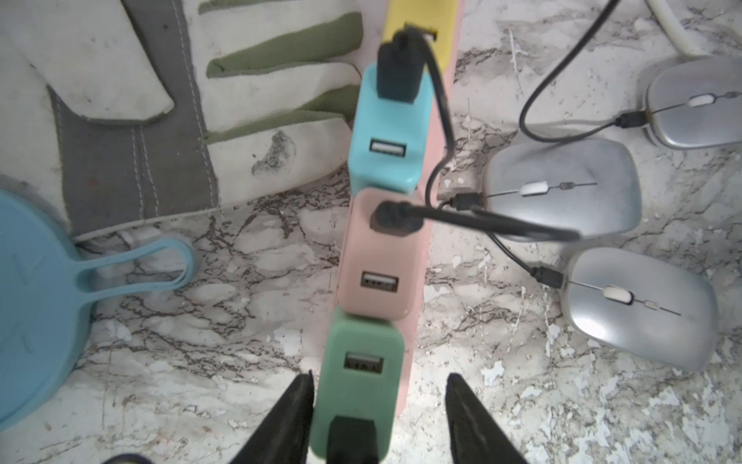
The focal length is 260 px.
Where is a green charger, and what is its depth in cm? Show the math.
Position in the image: (361, 361)
Edges: (319, 380), (397, 394)
Span in the image = √((397 − 319)² + (394 − 380)²) = 79 px
Physical span ≈ 2.5 cm
Depth = focal length × physical span / span in the image = 260 × 2.5 / 79 = 8.2 cm
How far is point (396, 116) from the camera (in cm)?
8.9
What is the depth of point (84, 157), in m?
0.14
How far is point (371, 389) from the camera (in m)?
0.08
